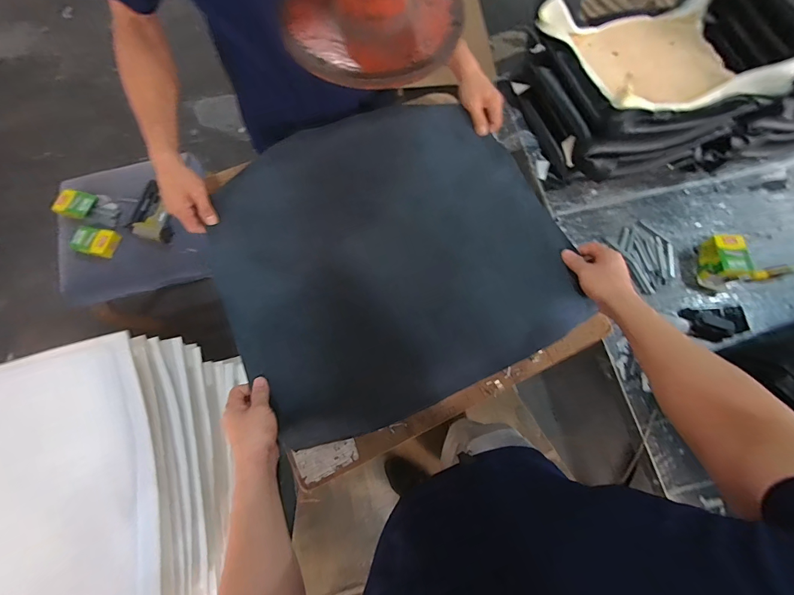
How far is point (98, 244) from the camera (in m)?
1.050
